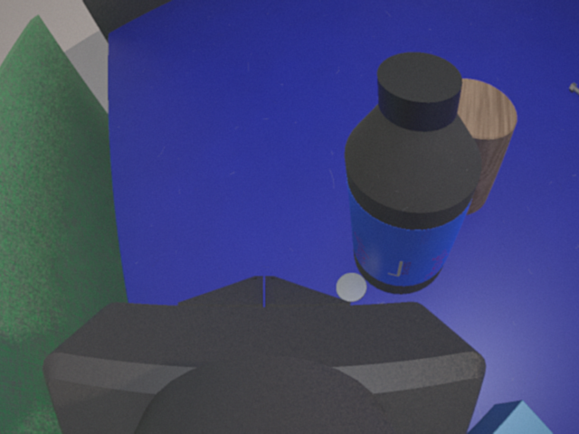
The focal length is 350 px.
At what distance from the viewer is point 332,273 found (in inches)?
8.55

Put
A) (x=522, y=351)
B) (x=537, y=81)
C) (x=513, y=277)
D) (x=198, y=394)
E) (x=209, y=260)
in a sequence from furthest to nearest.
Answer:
(x=537, y=81)
(x=209, y=260)
(x=513, y=277)
(x=522, y=351)
(x=198, y=394)

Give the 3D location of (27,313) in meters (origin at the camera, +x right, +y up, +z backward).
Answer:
(-0.223, -0.084, -0.233)

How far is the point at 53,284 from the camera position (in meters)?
0.29

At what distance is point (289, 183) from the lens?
10.33 inches

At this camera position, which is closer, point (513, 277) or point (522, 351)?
point (522, 351)

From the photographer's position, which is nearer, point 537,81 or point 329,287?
point 329,287

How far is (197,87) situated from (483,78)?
30.0 centimetres

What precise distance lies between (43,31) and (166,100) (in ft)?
1.32

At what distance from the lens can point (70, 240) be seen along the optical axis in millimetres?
358

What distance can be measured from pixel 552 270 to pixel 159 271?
0.27 metres

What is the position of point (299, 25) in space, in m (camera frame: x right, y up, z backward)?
(0.016, 0.239, -0.393)

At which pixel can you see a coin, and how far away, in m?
[351,287], 0.208 m

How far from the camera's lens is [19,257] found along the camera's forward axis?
0.25 metres

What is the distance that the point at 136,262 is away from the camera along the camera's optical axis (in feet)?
0.82

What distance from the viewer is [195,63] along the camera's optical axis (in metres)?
0.39

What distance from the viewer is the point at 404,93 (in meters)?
0.10

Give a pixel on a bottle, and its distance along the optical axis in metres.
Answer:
(410, 174), 0.120 metres

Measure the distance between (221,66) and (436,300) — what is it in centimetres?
33.3
